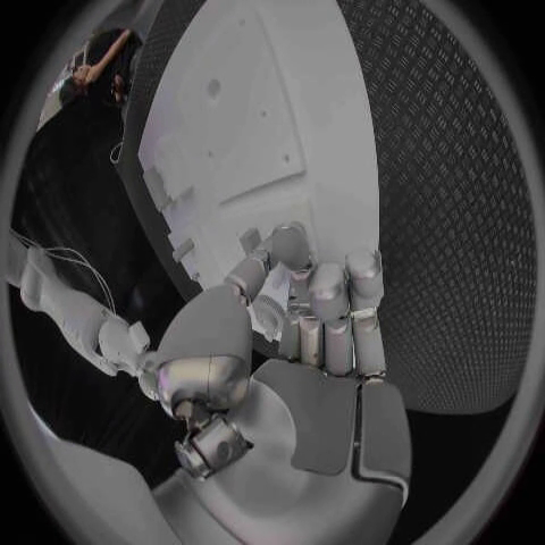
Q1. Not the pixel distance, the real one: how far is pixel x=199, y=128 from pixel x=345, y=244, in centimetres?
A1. 16.9 cm.

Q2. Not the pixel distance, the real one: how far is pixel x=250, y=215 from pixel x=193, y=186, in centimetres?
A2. 9.7 cm.

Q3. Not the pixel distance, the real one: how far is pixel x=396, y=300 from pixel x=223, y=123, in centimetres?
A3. 20.4 cm.

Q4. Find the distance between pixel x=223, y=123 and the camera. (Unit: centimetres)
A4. 10.6 cm.

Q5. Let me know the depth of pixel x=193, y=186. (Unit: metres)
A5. 0.175 m.

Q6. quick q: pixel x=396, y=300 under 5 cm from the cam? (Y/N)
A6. N.

